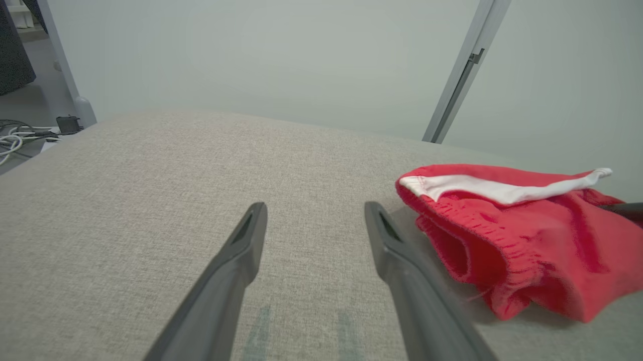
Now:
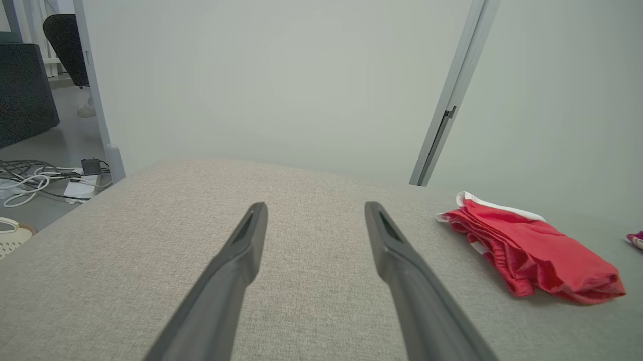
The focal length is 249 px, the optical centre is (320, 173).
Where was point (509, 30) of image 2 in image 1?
out of view
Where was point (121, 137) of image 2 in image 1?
[91, 89]
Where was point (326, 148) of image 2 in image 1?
[326, 101]
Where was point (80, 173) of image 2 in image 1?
[56, 132]
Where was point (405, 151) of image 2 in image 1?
[418, 104]
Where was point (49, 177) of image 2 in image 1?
[22, 137]
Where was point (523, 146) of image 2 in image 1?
[554, 101]
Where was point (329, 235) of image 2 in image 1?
[328, 207]
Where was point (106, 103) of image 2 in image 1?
[69, 48]
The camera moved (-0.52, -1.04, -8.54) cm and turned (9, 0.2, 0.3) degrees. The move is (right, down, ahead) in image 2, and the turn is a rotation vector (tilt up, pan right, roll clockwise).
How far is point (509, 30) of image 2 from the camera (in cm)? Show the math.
Same point in image 1: out of view, so can't triangulate
Depth by eye ≈ 61.4 cm
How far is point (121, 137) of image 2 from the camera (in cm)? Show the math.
Same point in image 1: (91, 89)
Lens distortion: too large to triangulate
Depth by eye ≈ 77.1 cm
